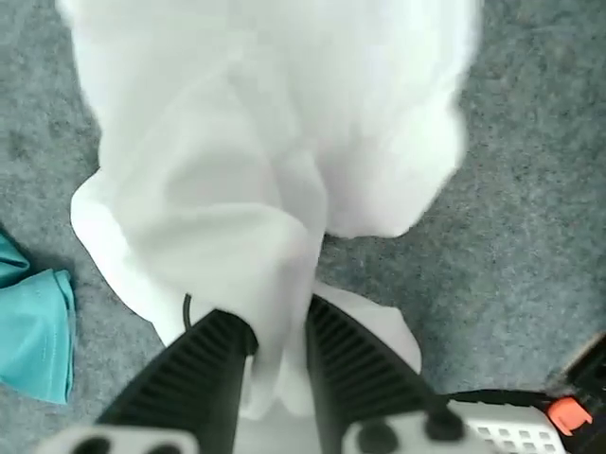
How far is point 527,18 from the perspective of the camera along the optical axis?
6.79 inches

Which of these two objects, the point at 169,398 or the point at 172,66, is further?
the point at 172,66

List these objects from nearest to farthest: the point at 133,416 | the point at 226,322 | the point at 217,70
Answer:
the point at 133,416
the point at 226,322
the point at 217,70

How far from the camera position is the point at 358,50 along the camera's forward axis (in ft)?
0.546

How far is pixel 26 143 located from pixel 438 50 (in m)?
0.190

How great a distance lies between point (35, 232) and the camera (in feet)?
0.743

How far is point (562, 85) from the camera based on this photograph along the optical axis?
0.183 m

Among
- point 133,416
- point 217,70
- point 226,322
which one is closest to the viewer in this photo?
point 133,416

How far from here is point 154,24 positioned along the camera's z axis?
16.2 centimetres

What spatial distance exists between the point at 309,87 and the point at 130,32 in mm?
71

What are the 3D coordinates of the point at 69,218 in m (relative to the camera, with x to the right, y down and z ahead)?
(-0.114, -0.003, 0.221)

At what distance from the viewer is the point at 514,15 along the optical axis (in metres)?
0.172

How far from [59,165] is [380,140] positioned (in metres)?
0.154

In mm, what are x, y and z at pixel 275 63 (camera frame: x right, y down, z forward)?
(-7, -62, 168)

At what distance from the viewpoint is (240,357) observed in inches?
4.40

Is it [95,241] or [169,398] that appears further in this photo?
[95,241]

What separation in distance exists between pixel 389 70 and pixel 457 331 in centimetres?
15.4

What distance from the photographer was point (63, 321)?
0.808 feet

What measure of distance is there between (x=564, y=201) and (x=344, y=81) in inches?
4.93

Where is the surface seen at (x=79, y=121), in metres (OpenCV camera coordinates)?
(-0.100, -0.047, 0.201)

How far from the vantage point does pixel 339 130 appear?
0.179 meters

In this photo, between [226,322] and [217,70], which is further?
[217,70]

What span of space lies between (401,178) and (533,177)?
0.067 metres
